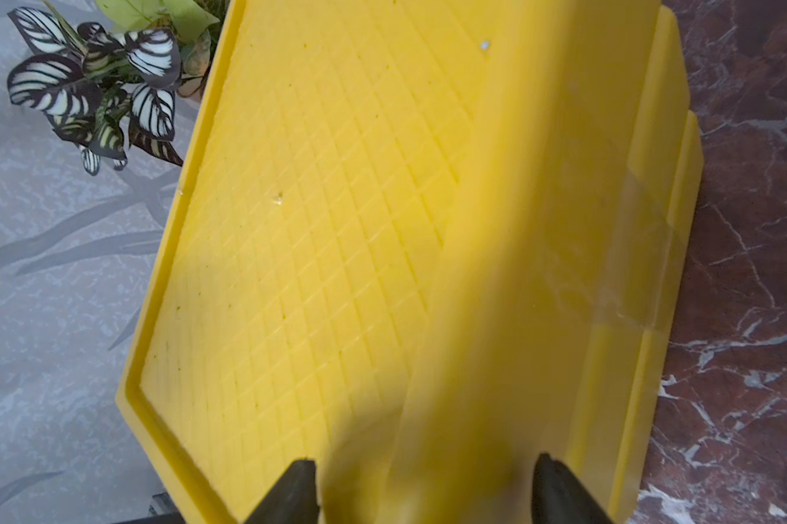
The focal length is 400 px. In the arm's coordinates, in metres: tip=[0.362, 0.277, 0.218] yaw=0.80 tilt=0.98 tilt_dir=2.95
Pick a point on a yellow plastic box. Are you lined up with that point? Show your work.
Yellow plastic box: at (406, 314)
Spot straight below the gripper: (425, 476)
Gap right in the picture ≈ 0.005 m (measured parallel to the ground, though from here the point appears left of the landing spot)
Gap up in the picture ≈ 0.034 m
Picture right, in the arm's axes = (cos(yaw), sin(yaw)) = (cos(0.80), sin(0.80)) = (0.697, 0.717)
Picture up, in the arm's axes = (-sin(yaw), cos(yaw)) = (-0.717, 0.697)
Move = gap right × picture right + gap up × picture up = 0.005 × (0.697, 0.717) + 0.034 × (-0.717, 0.697) = (-0.021, 0.027) m
New position = tip + move = (0.362, 0.277) + (-0.021, 0.027) = (0.341, 0.304) m
Distance to move = √((-0.021)² + 0.027²) = 0.034 m
Lined up (within 0.02 m)? 0.034 ≥ 0.02, so no
